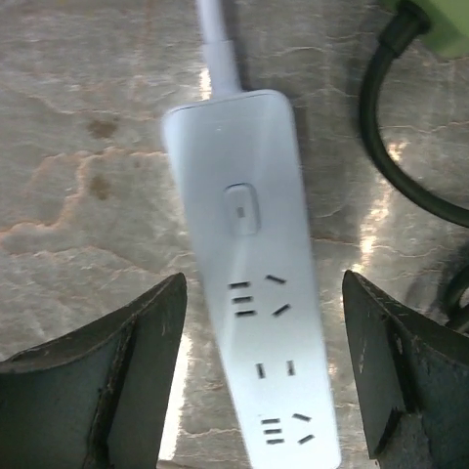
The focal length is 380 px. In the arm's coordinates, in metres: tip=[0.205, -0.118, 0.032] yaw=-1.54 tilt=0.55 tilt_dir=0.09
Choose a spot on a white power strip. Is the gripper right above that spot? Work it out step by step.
White power strip: pixel (257, 332)
Going straight down, the gripper lands at: (263, 283)
Error right in the image ≈ -0.003 m
Error up in the image ≈ -0.020 m
Image right, in the arm's axes = (cos(yaw), sin(yaw)) = (cos(-1.54), sin(-1.54)) = (0.031, -1.000)
Image up, in the arm's axes = (-sin(yaw), cos(yaw)) = (1.000, 0.031)
Move = error right * image right + error up * image up = -0.003 * (0.031, -1.000) + (-0.020) * (1.000, 0.031) = (-0.020, 0.002) m
Goal = tip + move = (0.205, -0.118) + (-0.020, 0.002) = (0.185, -0.116) m
Length of the move = sqrt((-0.020)^2 + 0.002^2) = 0.02010 m
Lined up (within 0.02 m)? 0.02010 >= 0.02, so no
